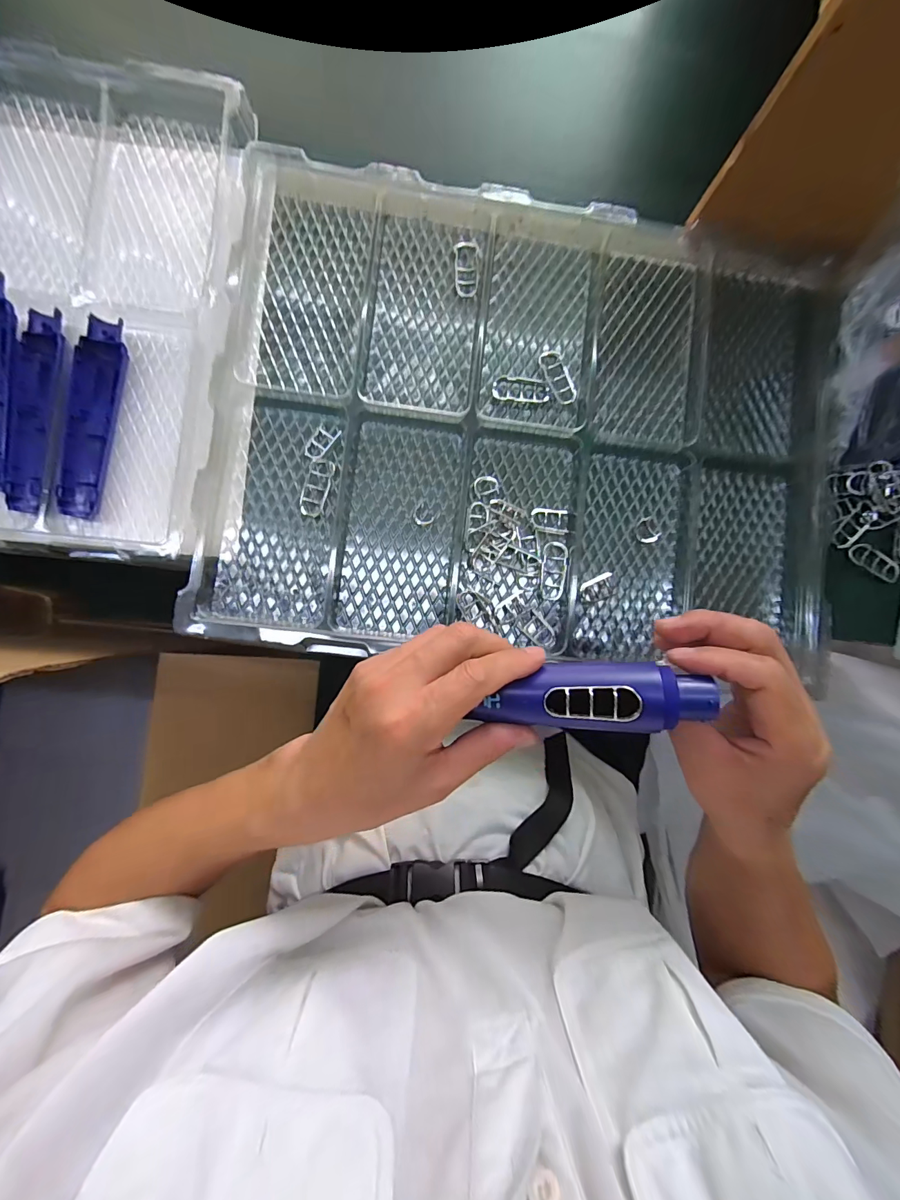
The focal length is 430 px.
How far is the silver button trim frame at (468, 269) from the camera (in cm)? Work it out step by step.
Opposite edges: (466, 240), (466, 299)
Actual span ≈ 5.6 cm
Span in the image = 299 - 240 = 59 px
Distance from the camera = focal length * actual span / span in the image = 430 * 5.6 / 59 = 40.8 cm
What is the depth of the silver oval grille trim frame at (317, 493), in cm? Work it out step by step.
Opposite edges: (325, 460), (307, 518)
Actual span ≈ 5.4 cm
Span in the image = sqrt((325 - 307)^2 + (518 - 460)^2) = 61 px
Distance from the camera = focal length * actual span / span in the image = 430 * 5.4 / 61 = 38.1 cm
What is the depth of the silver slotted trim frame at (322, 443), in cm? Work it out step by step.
Opposite edges: (336, 427), (309, 461)
Actual span ≈ 3.9 cm
Span in the image = sqrt((336 - 309)^2 + (461 - 427)^2) = 43 px
Distance from the camera = focal length * actual span / span in the image = 430 * 3.9 / 43 = 39.0 cm
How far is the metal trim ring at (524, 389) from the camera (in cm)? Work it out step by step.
Opposite edges: (491, 389), (550, 393)
Actual span ≈ 5.6 cm
Span in the image = sqrt((550 - 491)^2 + (393 - 389)^2) = 59 px
Distance from the camera = focal length * actual span / span in the image = 430 * 5.6 / 59 = 40.8 cm
